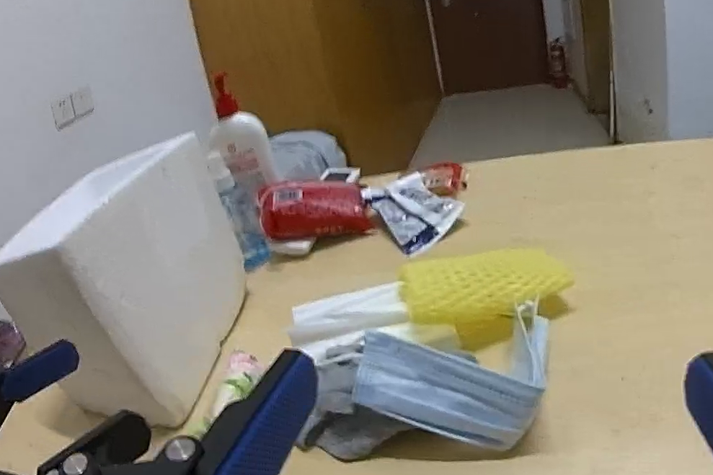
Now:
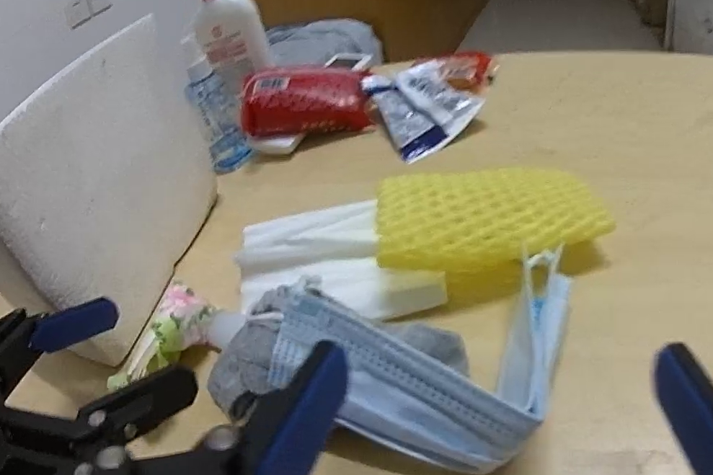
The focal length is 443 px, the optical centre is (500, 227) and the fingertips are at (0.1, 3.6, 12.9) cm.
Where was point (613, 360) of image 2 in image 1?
[587, 369]
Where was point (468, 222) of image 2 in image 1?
[473, 287]
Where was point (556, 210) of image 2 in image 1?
[532, 274]
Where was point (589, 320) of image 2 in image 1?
[565, 347]
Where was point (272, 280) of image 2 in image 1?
[323, 345]
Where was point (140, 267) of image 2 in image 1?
[199, 343]
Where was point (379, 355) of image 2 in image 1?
[433, 366]
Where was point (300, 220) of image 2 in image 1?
[338, 300]
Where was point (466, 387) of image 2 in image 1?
[494, 376]
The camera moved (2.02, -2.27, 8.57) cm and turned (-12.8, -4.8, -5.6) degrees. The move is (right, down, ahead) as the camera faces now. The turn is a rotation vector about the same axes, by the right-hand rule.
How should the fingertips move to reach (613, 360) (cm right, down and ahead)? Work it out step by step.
In image 1: (587, 369)
Lens distortion: small
With the camera's turn undone = (587, 369) rotated by (12.8, 4.8, 5.6) degrees = (612, 276)
Parallax in y = 276 - 360 = -84 px
Pixels from centre = 276 - 227 = 49 px
Depth = (focal length × move down - pixels from centre × move ahead) / parallax = (443 × (-2.27) - 49 × 8.57) / (-84) = (-1005.61 - 419.93) / (-84) = -1425.54 / (-84) = 17.0 cm
Right of the camera ≈ 4.6 cm
Down from the camera ≈ 5.4 cm
Offset = (right, down, depth) - fingertips = (4.6, 5.4, 17.0) - (0.1, 3.6, 12.9) = (4.5, 1.8, 4.1) cm
Between the fingers? no
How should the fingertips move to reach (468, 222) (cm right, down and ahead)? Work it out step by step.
In image 1: (473, 287)
Lens distortion: small
With the camera's turn undone = (473, 287) rotated by (12.8, 4.8, 5.6) degrees = (509, 187)
Parallax in x = 509 - 468 = 41 px
Pixels from centre = 509 - 500 = 9 px
Depth = (focal length × move right - pixels from centre × move ahead) / parallax = (443 × 2.02 - 9 × 8.57) / 41 = (894.86 - 77.13) / 41 = 817.73 / 41 = 19.9 cm
Right of the camera = (x - centre x) × depth / focal length = (468 - 500) × 19.9 / 443 = -1.4 cm
Down from the camera = (y - centre y) × depth / focal length = (222 - 227) × 19.9 / 443 = -0.2 cm
Offset = (right, down, depth) - fingertips = (-1.4, -0.2, 19.9) - (0.1, 3.6, 12.9) = (-1.5, -3.8, 7.0) cm
Between the fingers? no
